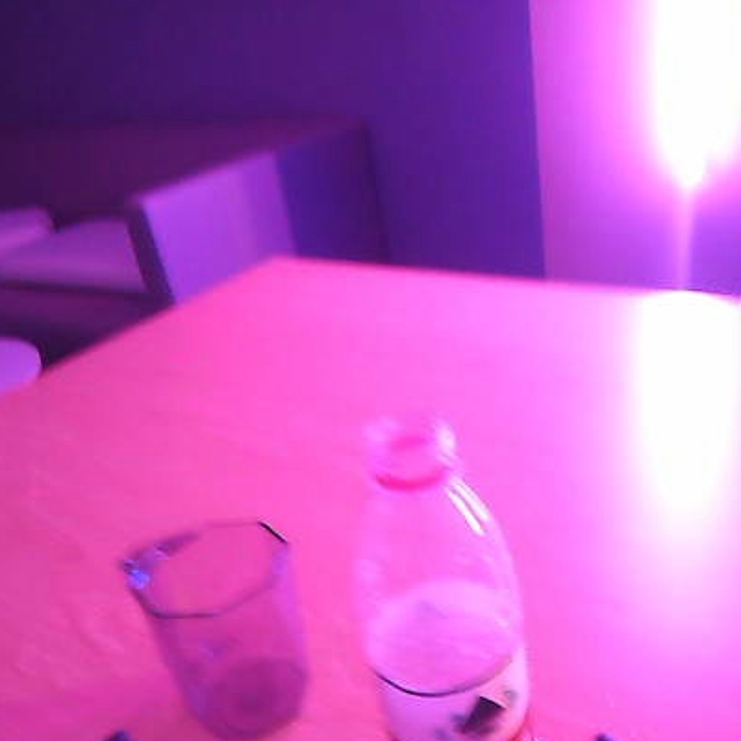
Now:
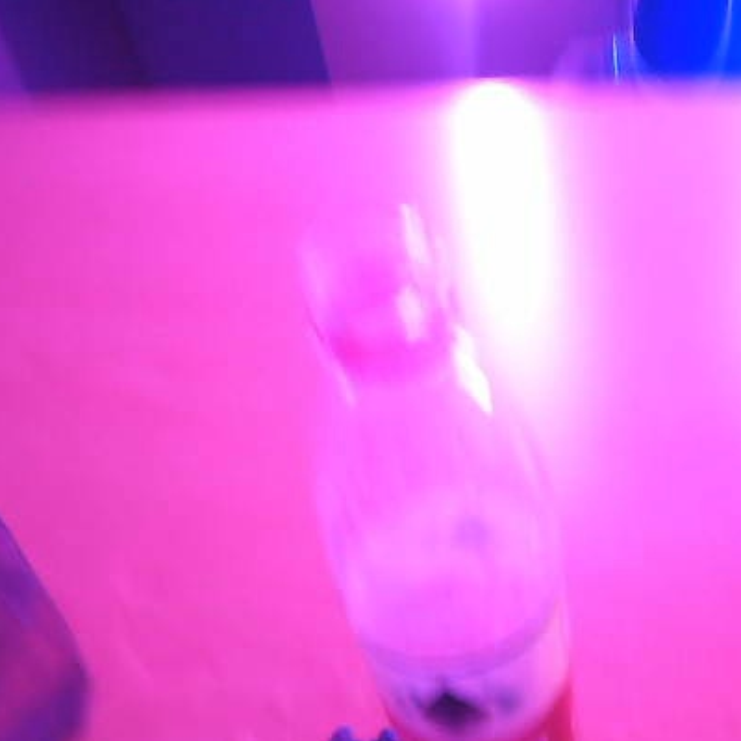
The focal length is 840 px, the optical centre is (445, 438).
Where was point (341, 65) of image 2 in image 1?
[559, 265]
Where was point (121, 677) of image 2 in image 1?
[328, 683]
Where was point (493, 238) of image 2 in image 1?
[668, 414]
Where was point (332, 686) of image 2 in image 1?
hidden
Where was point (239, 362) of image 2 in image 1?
hidden
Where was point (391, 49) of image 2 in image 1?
[604, 250]
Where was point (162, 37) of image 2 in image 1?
[411, 218]
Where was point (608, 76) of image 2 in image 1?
out of view
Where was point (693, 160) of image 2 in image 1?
out of view
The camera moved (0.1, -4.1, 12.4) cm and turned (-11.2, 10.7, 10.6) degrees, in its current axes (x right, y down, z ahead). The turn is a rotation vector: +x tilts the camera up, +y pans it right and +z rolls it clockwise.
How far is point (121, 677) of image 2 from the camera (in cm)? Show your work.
Match in image 1: (328, 683)
Lens distortion: small
Corrected for the turn = (328, 683) rotated by (11.2, -10.7, -10.6) degrees = (203, 550)
Shift in y = 550 - 677 = -127 px
Pixels from centre = 550 - 438 = 112 px
Depth = (focal length * move down - pixels from centre * move ahead) / shift = (840 * (-4.1) - 112 * 12.4) / (-127) = (-3444 - 1388.8) / (-127) = -4832.8 / (-127) = 38.1 cm
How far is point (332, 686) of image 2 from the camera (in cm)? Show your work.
Match in image 1: hidden, so can't triangulate
Depth by eye ≈ 36.7 cm
